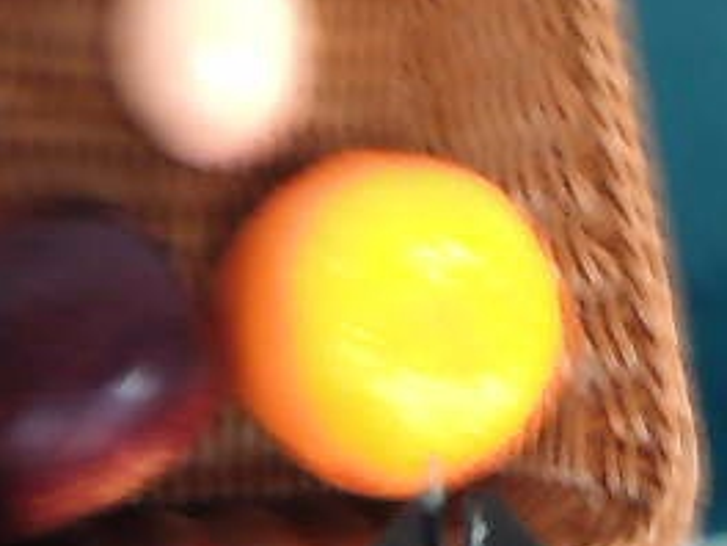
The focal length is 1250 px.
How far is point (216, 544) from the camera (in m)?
0.265
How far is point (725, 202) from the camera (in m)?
0.398
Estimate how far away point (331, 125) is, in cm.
33.8
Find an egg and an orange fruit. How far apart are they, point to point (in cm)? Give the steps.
Egg: pixel (213, 26), depth ~ 28.5 cm
Orange fruit: pixel (389, 288), depth ~ 25.9 cm
Gap across the image ~ 7.2 cm
Depth gap = 28.5 - 25.9 = 2.6 cm
Distance = sqrt(gap across the image**2 + depth gap**2) = sqrt(7.2**2 + 2.6**2) = 7.7 cm
